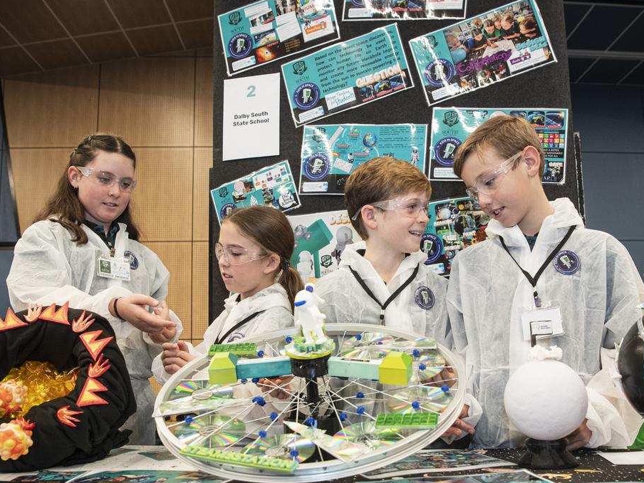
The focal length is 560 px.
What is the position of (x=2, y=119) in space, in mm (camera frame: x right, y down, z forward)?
(-3133, -1206, 5874)

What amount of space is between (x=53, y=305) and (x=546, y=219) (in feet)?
4.86

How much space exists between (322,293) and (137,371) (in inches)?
30.1

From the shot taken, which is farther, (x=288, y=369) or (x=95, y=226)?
(x=95, y=226)

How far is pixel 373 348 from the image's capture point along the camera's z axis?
1242 mm

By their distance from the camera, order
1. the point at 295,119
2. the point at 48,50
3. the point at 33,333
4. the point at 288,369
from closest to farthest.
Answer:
the point at 288,369
the point at 33,333
the point at 295,119
the point at 48,50

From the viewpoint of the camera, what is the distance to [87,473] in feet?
4.32

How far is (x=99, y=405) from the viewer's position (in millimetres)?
1406

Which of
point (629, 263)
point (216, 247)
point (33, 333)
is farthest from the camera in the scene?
point (216, 247)

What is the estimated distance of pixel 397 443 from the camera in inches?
39.1

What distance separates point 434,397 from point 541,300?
779mm

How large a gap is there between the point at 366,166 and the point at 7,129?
5062 mm

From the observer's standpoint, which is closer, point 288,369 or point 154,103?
point 288,369

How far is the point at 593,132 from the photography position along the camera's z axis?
6467mm

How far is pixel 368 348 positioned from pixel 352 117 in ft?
4.85

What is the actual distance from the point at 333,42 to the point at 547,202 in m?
1.23

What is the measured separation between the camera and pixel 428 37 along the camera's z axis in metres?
2.50

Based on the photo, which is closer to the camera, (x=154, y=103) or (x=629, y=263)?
(x=629, y=263)

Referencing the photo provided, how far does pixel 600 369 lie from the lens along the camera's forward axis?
5.77 feet

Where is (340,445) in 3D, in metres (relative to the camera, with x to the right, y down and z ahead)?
(0.03, 0.37, 1.03)

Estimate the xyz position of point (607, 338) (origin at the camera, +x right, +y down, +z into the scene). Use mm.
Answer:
(931, 315, 1757)

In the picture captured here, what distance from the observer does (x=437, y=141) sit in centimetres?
243

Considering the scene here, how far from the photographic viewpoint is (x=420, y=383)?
1.21 m
